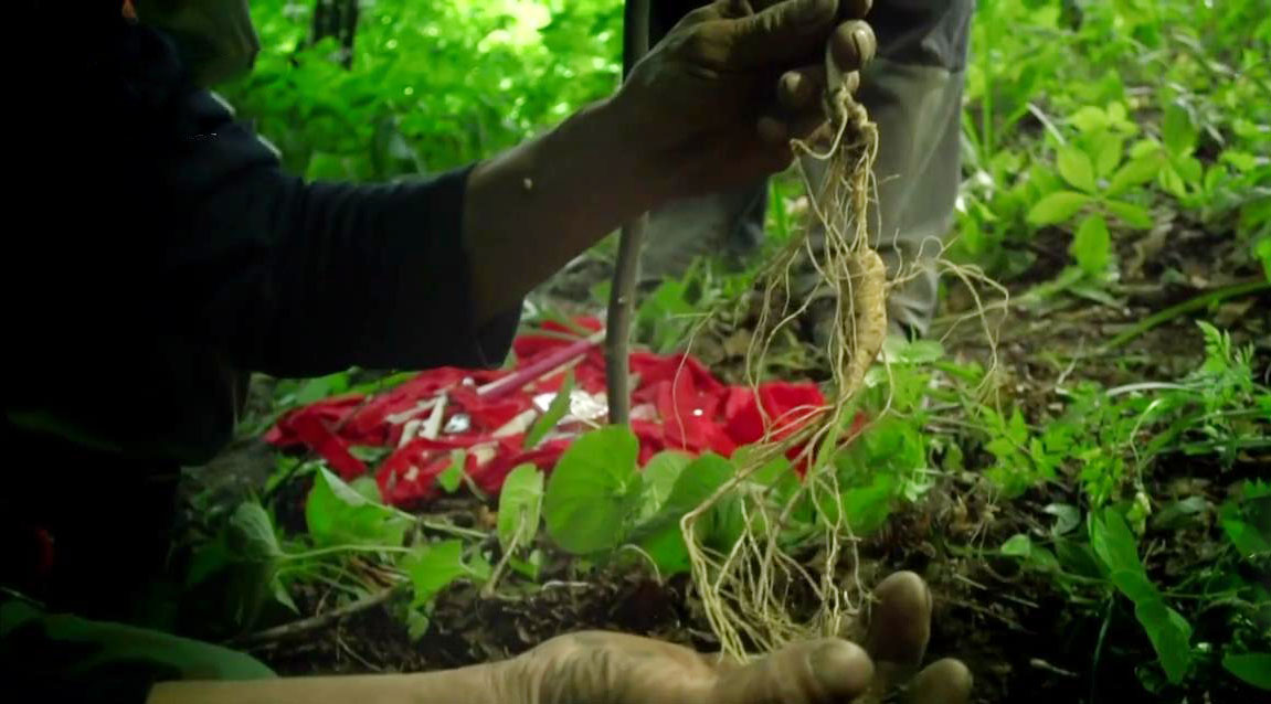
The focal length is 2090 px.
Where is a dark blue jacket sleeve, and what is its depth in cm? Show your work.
Position in the image: (317, 259)
Opposite edges: (157, 181), (507, 343)
Span in pixels = √((507 - 157)² + (343 - 181)²) = 386 px
Physical span ≈ 26.2 cm
Depth = focal length · physical span / span in pixels = 2090 · 26.2 / 386 = 141.9 cm
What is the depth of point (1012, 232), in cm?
202.7
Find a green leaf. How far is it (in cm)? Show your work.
Position in the image: (1142, 593)
Opposite edges: (1099, 514), (1186, 673)
Span in pixels = √((1186 - 1099)² + (673 - 514)²) = 181 px
Physical span ≈ 11.1 cm
Depth = focal length · physical span / span in pixels = 2090 · 11.1 / 181 = 128.2 cm
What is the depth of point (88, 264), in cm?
129.5
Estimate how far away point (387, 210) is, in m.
1.422
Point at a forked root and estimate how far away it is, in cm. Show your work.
Position in the image: (851, 347)
Opposite edges: (760, 648), (867, 115)
Span in pixels = √((867 - 760)² + (648 - 115)²) = 544 px
Physical span ≈ 32.5 cm
Depth = focal length · physical span / span in pixels = 2090 · 32.5 / 544 = 124.9 cm
